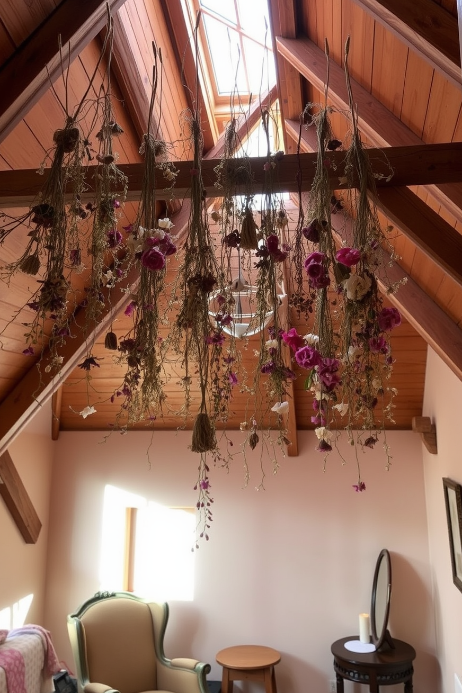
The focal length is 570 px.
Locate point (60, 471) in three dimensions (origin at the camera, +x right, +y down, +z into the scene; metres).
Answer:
(-1.46, 1.07, 4.88)

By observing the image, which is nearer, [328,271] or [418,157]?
[328,271]

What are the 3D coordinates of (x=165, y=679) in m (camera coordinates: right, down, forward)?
(-0.46, 2.32, 3.95)

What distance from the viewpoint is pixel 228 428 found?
4922 millimetres

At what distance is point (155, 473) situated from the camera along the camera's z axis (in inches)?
188

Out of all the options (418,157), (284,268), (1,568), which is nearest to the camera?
(418,157)

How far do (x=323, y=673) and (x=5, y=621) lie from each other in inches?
94.0

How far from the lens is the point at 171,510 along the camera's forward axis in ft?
15.7

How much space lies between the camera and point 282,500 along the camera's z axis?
4622mm

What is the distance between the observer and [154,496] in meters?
4.74

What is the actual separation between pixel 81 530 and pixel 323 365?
164 inches

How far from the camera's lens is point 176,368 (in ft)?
14.3

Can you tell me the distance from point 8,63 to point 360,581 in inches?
162

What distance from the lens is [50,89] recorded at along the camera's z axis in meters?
2.02

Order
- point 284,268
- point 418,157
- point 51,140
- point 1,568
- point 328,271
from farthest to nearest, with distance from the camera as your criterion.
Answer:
point 1,568 > point 284,268 > point 51,140 > point 418,157 > point 328,271

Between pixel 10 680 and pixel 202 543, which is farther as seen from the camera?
pixel 202 543

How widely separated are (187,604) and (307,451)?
1547mm

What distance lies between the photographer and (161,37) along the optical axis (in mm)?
2566

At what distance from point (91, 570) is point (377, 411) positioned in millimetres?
2649

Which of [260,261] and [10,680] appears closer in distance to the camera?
[260,261]

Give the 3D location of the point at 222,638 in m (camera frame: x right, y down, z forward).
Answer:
(-0.07, 2.29, 4.44)

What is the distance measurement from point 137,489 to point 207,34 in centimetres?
340

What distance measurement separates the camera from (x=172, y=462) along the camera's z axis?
188 inches
